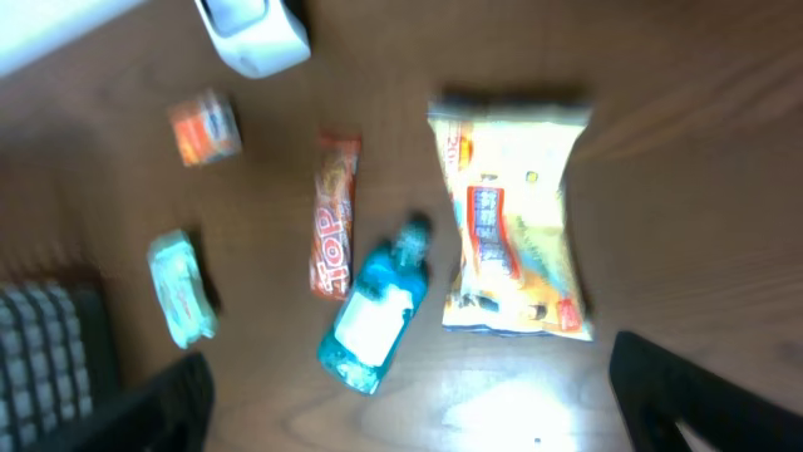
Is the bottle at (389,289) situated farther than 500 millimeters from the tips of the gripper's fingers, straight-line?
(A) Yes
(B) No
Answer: (B)
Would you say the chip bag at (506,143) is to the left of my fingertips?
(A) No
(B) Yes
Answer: (A)
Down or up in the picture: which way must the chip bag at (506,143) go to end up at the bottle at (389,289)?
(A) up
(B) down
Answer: (B)
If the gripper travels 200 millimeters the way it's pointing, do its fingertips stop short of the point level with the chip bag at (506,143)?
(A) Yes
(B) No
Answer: (A)
